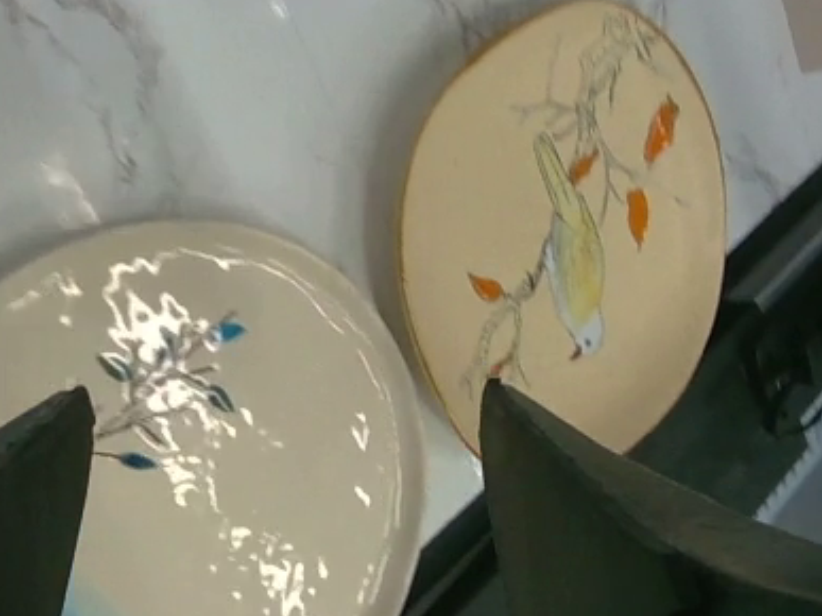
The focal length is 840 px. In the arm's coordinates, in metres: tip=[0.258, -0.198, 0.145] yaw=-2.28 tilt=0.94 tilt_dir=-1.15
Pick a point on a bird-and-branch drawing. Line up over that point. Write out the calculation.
Bird-and-branch drawing: pixel (568, 264)
Where the gripper would land: (81, 340)
Offset right in the picture ≈ 0.221 m
Offset up in the picture ≈ 0.021 m
Picture right, in the arm's axes = (cos(yaw), sin(yaw)) = (cos(-2.28), sin(-2.28)) = (-0.651, -0.759)
Picture up, in the arm's axes = (-sin(yaw), cos(yaw)) = (0.759, -0.651)
Move = offset right × picture right + offset up × picture up = 0.221 × (-0.651, -0.759) + 0.021 × (0.759, -0.651) = (-0.128, -0.181) m
Goal = tip + move = (0.258, -0.198) + (-0.128, -0.181) = (0.130, -0.379) m
Length of the move = √((-0.128)² + (-0.181)²) = 0.222 m
Already lined up (within 0.02 m)? 0.222 ≥ 0.02, so no
